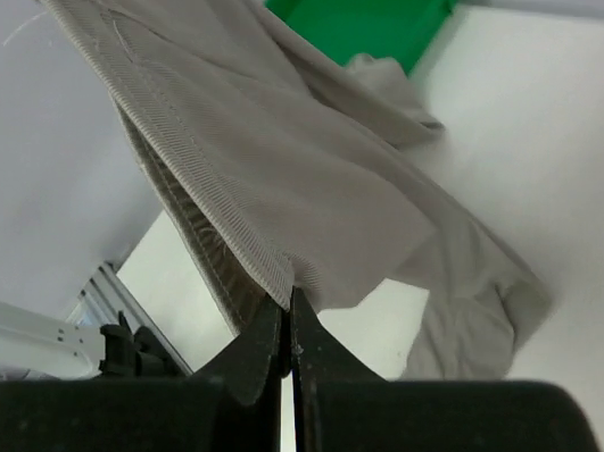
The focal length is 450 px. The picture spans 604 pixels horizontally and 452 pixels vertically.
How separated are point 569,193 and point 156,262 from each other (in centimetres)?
64.5

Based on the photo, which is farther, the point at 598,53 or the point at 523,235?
the point at 598,53

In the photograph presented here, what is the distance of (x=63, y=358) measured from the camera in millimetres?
512

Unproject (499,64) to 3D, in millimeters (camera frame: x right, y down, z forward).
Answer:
(268, -219, 609)

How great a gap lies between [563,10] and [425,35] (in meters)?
0.178

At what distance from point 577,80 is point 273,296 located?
0.571m

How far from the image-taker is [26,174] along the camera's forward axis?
0.730m

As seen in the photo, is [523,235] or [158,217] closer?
[523,235]

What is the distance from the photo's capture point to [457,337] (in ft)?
1.570

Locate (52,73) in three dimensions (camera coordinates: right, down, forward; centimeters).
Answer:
(-39.6, -24.3, 69.8)

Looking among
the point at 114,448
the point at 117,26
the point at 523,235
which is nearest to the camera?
the point at 114,448

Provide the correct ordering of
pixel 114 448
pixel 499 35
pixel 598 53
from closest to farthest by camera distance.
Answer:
pixel 114 448
pixel 598 53
pixel 499 35

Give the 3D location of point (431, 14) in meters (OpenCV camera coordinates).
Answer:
(0.190, -0.311, 0.659)

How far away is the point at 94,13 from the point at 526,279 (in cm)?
45.5

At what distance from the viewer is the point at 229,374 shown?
0.261 ft

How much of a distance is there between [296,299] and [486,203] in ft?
1.525

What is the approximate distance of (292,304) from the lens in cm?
12.8

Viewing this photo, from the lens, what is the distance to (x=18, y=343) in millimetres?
468

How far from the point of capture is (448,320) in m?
0.494

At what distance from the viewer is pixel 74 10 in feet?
0.515

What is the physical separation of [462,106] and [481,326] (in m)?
0.305

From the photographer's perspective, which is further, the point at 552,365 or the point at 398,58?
the point at 398,58

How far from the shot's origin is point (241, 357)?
0.290 ft
